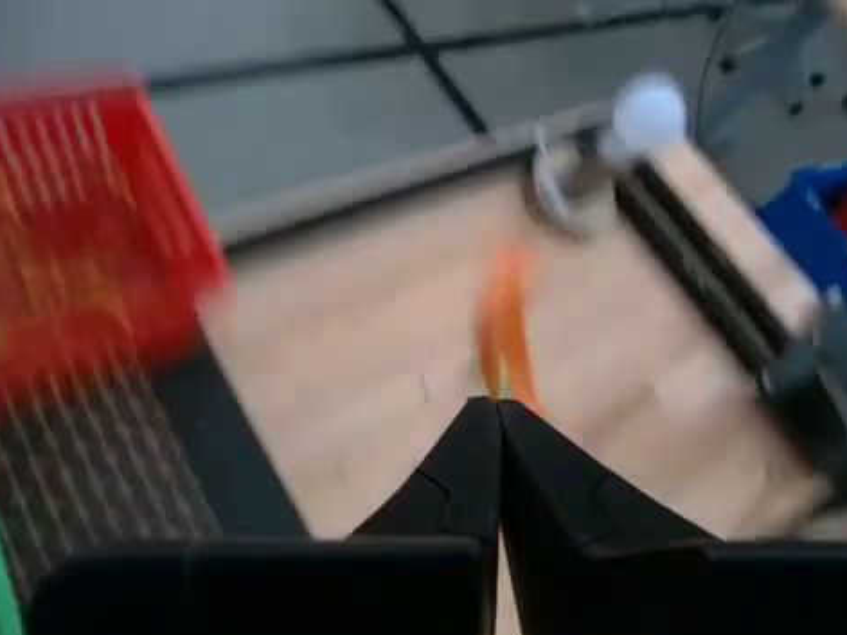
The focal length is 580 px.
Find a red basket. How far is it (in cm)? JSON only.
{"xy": [45, 259], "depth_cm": 24.8}
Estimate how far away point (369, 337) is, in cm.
44.9
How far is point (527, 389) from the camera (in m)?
0.47
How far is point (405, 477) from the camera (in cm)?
40.9
